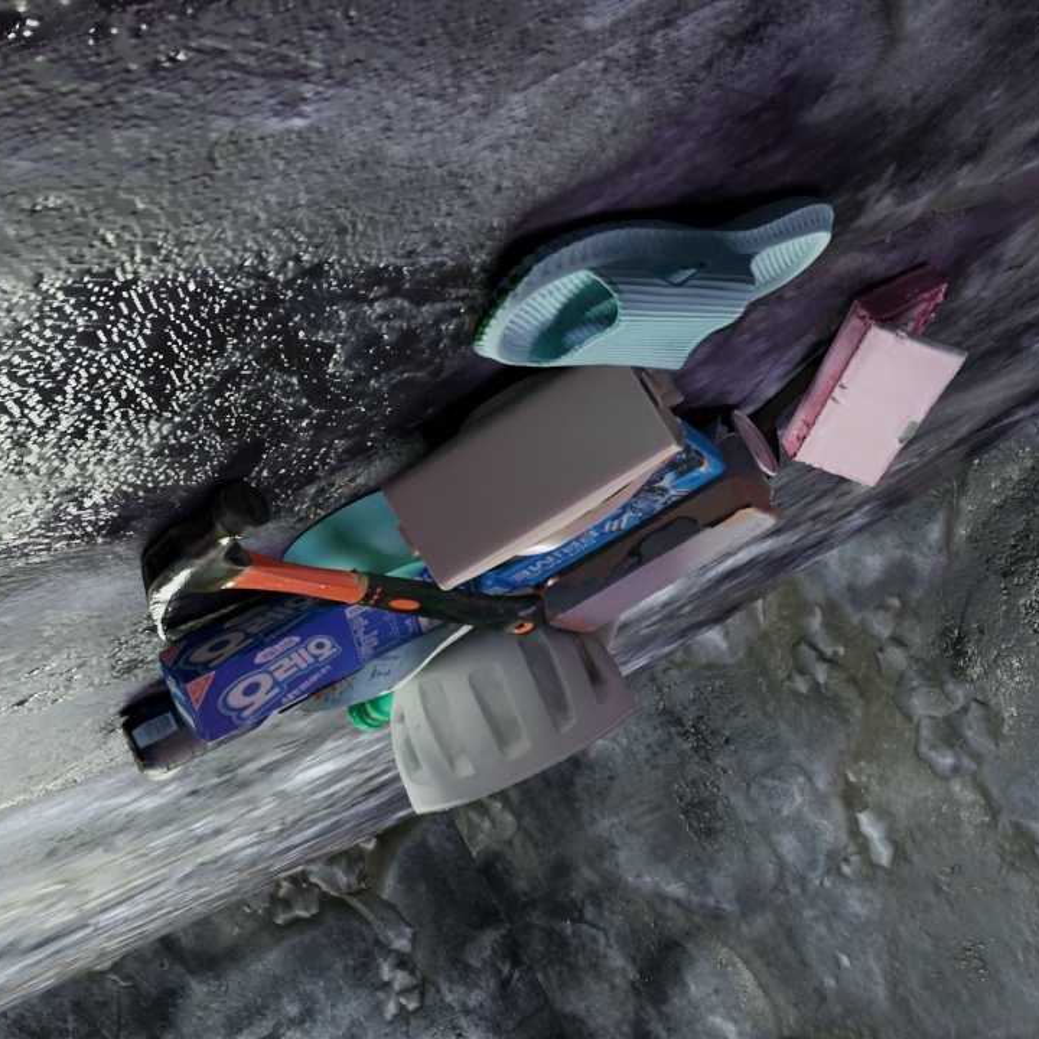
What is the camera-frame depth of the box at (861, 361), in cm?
117.6
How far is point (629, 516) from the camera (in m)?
1.10
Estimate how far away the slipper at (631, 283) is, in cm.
75.2
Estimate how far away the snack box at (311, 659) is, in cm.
97.4
